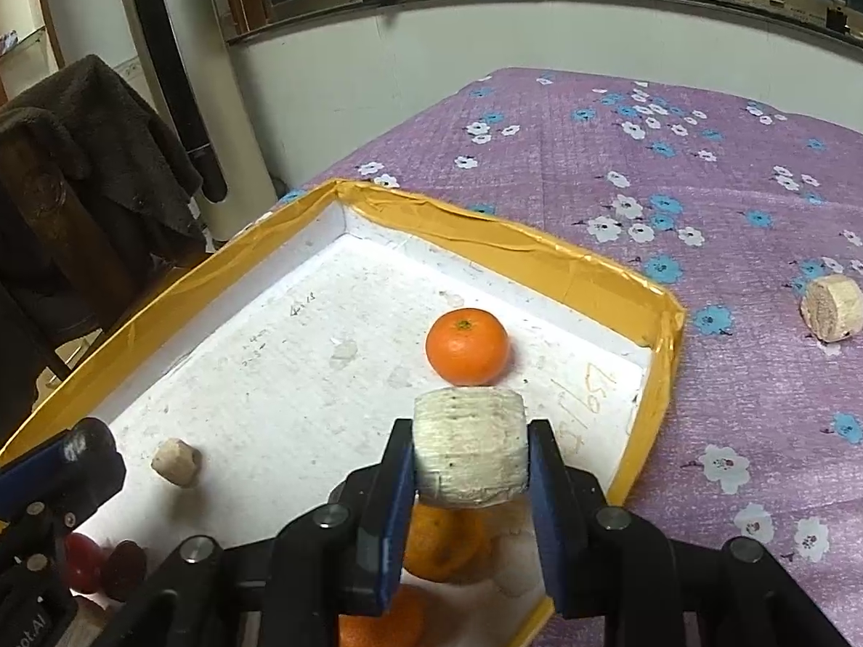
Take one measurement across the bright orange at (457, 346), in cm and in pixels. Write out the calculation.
Actual size ≈ 3.4 cm
Edges: (425, 346), (508, 346)
Apparent size = 508 - 425 = 83 px
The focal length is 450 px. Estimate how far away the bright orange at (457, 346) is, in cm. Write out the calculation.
Depth = focal length · actual size / apparent size = 450 · 3.4 / 83 = 18.4 cm
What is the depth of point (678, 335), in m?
0.157
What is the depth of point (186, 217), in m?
0.790
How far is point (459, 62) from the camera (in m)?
1.172
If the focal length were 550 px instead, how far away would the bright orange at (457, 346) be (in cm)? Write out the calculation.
Depth = focal length · actual size / apparent size = 550 · 3.4 / 83 = 22.5 cm
